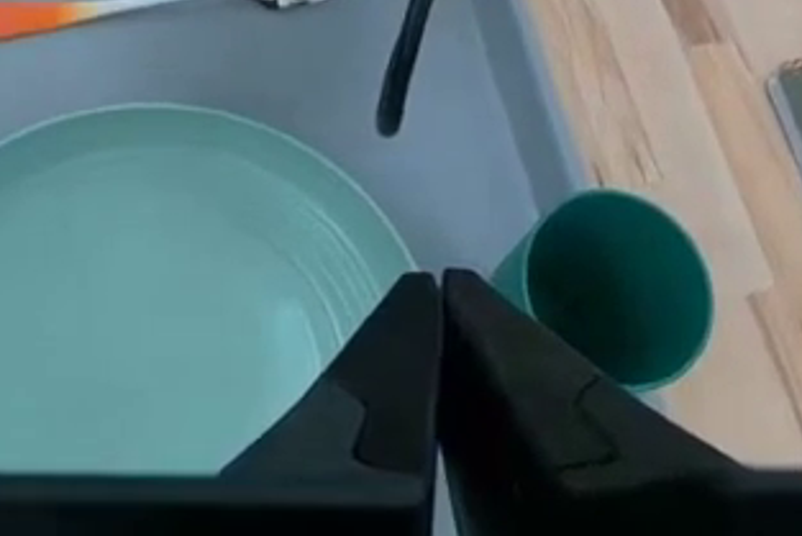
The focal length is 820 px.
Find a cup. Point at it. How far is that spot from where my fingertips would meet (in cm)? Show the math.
Where the fingertips would meet: at (432, 304), depth ≈ 10.9 cm
Cup: at (613, 291), depth ≈ 37.1 cm
Forward = object depth - fingertip depth = 37.1 - 10.9 = 26.2 cm
Right of the fingertips ≈ 10.8 cm
Down from the fingertips ≈ 3.9 cm
Total distance = sqrt(forward^2 + right^2 + down^2) = sqrt(26.2^2 + 10.8^2 + 3.9^2) = 28.6 cm
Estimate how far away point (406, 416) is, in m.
0.066
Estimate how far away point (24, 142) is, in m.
0.375
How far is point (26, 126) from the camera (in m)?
0.376
